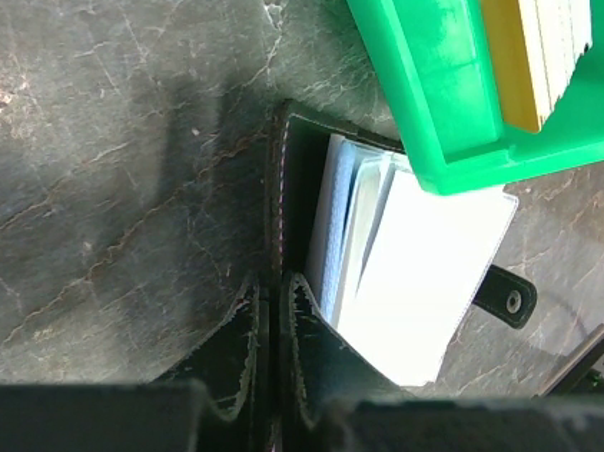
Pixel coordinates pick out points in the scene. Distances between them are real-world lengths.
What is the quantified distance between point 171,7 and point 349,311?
103 millimetres

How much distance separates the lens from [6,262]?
12.1cm

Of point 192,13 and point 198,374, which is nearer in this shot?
point 198,374

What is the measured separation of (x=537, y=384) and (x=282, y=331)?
1.288 feet

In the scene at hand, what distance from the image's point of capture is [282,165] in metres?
0.161

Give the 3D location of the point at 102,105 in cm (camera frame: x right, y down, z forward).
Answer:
(-4.5, -2.7, 12.5)

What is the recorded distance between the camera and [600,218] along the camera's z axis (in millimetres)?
419

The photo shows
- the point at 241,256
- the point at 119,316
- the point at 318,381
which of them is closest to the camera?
the point at 318,381

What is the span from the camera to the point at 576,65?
0.570 feet

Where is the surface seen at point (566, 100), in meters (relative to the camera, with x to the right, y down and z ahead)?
(0.077, -0.037, 0.165)

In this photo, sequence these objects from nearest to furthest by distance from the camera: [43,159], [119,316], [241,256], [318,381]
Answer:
[318,381]
[43,159]
[119,316]
[241,256]

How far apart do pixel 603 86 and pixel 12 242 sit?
0.166m

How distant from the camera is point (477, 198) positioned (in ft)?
0.643

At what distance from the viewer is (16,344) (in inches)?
5.04

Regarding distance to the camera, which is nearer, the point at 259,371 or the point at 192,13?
the point at 259,371

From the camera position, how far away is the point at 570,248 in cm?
39.2

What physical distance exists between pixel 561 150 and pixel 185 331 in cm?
11.7

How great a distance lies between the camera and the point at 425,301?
0.200 metres

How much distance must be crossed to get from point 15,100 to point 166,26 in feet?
0.128

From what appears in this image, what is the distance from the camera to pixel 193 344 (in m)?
0.168

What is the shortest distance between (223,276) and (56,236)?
0.054 metres

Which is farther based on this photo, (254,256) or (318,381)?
(254,256)

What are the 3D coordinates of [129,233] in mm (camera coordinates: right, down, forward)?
(-44, 2, 140)
